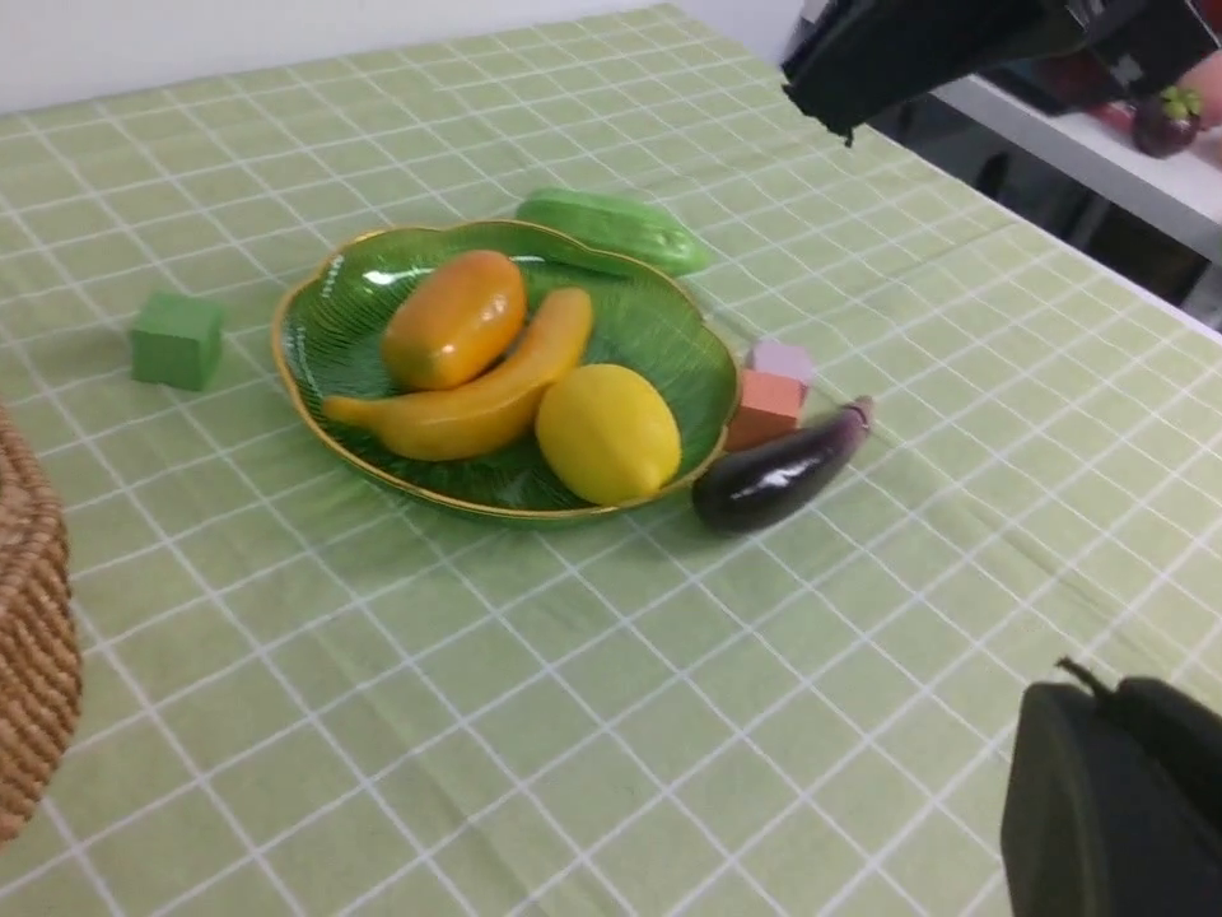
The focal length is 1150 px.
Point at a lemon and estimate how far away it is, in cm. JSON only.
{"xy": [605, 422], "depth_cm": 54.5}
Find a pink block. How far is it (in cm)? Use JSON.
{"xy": [779, 364], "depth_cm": 63.3}
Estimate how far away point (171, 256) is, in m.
0.674
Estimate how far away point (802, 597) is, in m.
0.595
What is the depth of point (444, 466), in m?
0.579
